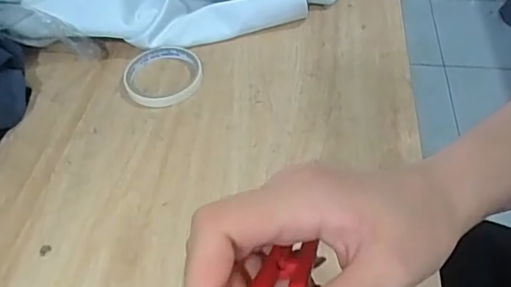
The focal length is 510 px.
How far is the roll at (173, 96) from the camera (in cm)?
59.3
